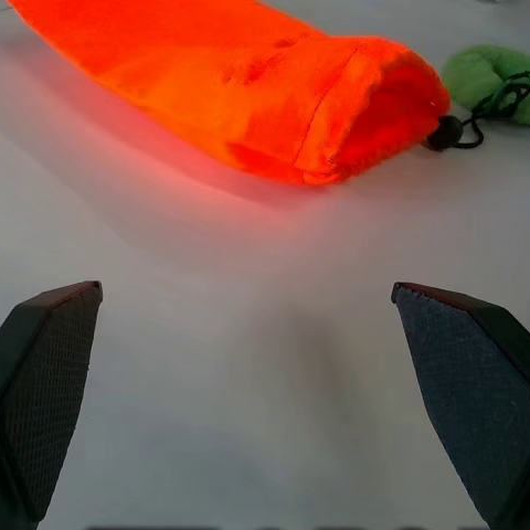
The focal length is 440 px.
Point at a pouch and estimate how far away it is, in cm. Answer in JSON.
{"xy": [242, 77], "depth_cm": 15.7}
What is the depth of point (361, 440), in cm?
11.6
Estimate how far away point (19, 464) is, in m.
0.06
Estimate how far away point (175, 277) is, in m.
0.16
